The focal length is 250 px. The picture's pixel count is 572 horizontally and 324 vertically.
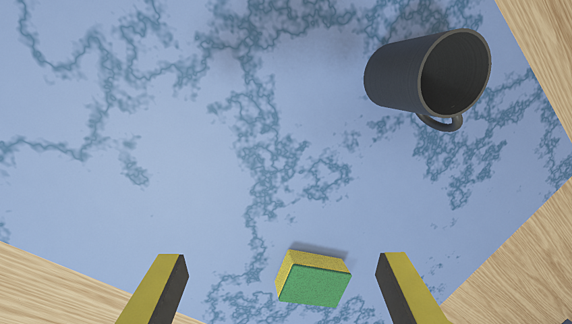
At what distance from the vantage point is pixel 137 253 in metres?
0.327

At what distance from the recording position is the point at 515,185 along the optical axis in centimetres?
43.5

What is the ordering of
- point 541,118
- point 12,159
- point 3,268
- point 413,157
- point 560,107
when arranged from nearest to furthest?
1. point 12,159
2. point 413,157
3. point 541,118
4. point 3,268
5. point 560,107

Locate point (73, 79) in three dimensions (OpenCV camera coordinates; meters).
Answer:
(-0.215, -0.084, 0.253)

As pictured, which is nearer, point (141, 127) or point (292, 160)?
point (141, 127)

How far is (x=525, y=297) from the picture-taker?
1660 millimetres

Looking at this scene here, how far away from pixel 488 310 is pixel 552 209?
73.9cm

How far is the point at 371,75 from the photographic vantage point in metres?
0.299

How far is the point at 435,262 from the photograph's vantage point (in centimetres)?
45.4

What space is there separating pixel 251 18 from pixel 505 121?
0.404 m

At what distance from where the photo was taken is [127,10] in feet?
0.805

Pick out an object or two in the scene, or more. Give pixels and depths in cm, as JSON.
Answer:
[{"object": "sponge", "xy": [311, 279], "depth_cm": 35.4}, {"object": "mug", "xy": [441, 77], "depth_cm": 29.2}]

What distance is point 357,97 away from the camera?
324 millimetres

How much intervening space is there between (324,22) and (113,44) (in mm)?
223

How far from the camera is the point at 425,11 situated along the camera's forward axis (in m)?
0.307

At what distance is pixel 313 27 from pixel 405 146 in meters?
0.207

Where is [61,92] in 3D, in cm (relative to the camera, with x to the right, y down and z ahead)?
(-22.8, -7.1, 25.5)

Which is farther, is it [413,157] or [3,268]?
[3,268]
